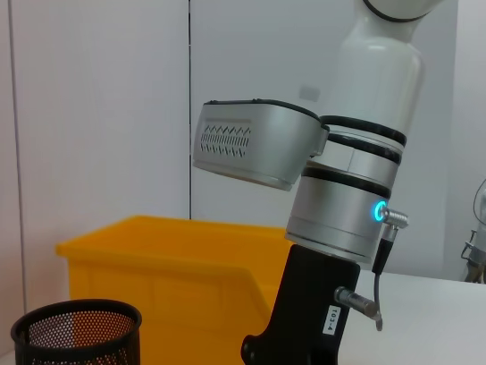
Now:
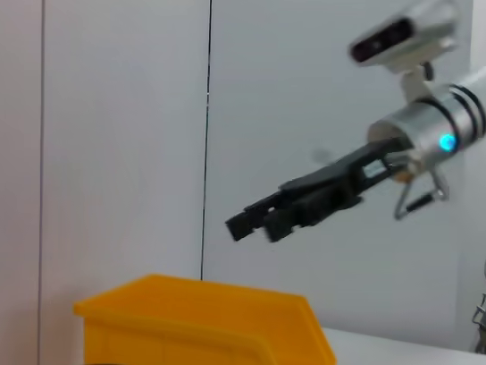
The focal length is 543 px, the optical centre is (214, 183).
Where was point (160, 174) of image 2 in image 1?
[142, 115]
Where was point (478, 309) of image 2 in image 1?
[467, 245]
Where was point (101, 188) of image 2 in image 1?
[80, 128]
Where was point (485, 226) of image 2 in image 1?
[474, 163]
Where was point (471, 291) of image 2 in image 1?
[459, 227]
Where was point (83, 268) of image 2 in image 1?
[66, 211]
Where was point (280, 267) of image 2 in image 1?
[268, 207]
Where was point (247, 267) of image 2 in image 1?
[236, 207]
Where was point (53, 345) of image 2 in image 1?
[40, 288]
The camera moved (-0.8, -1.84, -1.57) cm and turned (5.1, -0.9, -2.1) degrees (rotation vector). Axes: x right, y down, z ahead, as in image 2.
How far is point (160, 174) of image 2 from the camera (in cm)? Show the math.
Match in image 1: (142, 115)
Lens distortion: small
With the camera's turn undone = (142, 115) rotated by (-5.1, 0.9, 2.1) degrees = (153, 161)
Disparity in y = 161 − 174 = -13 px
Pixels from centre = 161 − 183 = -22 px
Depth = (focal length × move down − pixels from centre × move ahead) / disparity = (543 × (-1.84) − (-22) × (-1.57)) / (-13) = (-999.12 − 34.54) / (-13) = -1033.66 / (-13) = 79.5 cm
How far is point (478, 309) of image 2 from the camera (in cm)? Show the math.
Match in image 1: (467, 245)
Lens distortion: small
With the camera's turn undone = (467, 245) rotated by (-5.1, 0.9, 2.1) degrees = (478, 305)
Disparity in y = 305 − 309 = -4 px, too small to triangulate
Estimated depth ≈ 192.2 cm
